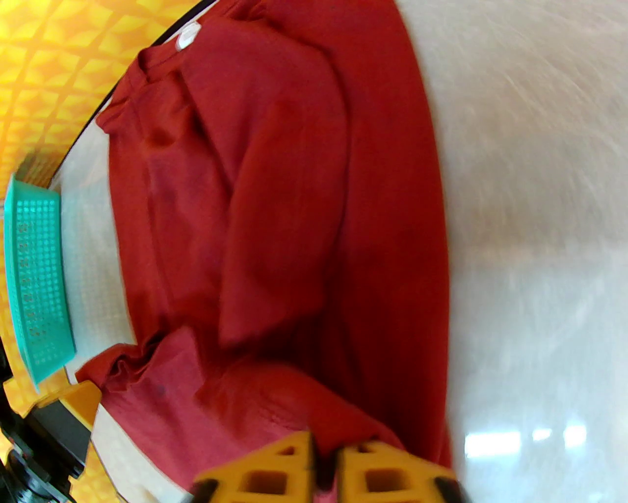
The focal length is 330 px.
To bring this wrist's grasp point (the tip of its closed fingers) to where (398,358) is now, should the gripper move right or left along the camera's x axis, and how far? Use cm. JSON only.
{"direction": "right", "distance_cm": 3.5}

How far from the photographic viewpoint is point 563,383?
10.9 centimetres

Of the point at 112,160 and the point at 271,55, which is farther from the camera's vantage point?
the point at 112,160

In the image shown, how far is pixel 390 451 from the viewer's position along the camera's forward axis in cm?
7.3

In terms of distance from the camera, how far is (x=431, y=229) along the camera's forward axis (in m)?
0.131

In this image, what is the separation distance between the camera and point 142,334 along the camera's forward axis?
0.818ft

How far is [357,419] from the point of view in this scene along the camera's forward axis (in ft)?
0.293

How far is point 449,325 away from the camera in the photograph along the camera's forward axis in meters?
0.131

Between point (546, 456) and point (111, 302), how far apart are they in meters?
0.389

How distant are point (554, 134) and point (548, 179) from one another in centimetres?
2.1

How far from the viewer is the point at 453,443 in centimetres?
13.9

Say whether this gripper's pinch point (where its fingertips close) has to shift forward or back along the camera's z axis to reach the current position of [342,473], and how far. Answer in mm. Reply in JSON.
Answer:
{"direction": "back", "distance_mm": 23}

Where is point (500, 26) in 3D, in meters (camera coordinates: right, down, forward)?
(0.090, -0.117, 0.103)

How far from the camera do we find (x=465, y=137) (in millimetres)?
124

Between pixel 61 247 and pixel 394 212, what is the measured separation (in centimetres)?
51.9

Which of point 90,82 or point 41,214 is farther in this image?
point 41,214

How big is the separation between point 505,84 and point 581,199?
60mm

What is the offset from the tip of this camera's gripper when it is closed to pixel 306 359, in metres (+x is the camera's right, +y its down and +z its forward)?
(-0.006, -0.003, 0.070)

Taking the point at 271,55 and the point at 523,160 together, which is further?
the point at 271,55

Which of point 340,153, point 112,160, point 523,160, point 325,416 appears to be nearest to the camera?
point 325,416

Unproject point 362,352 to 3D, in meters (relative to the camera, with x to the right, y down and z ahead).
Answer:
(0.022, 0.039, 0.147)

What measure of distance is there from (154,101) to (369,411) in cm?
25.9

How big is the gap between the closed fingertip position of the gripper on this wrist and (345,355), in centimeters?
6.3

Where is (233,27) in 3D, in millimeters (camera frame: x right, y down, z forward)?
(-46, -135, 142)

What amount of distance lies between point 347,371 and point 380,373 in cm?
1.7

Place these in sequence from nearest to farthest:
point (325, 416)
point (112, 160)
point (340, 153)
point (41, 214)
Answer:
point (325, 416) → point (340, 153) → point (112, 160) → point (41, 214)

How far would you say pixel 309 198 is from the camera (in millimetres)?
143
